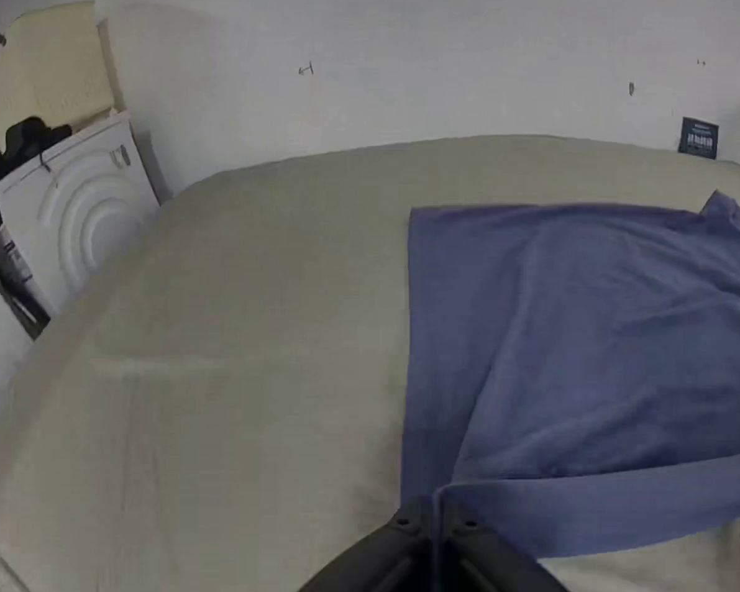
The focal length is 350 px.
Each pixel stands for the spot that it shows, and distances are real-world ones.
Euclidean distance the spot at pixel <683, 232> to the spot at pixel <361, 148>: 0.915 m
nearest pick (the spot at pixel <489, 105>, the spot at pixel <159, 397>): the spot at pixel <159, 397>
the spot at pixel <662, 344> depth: 0.210 m
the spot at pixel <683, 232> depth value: 0.313 m
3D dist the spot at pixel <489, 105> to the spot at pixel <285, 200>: 0.680 m
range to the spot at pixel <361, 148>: 1.046 m
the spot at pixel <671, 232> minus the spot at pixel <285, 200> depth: -0.352 m
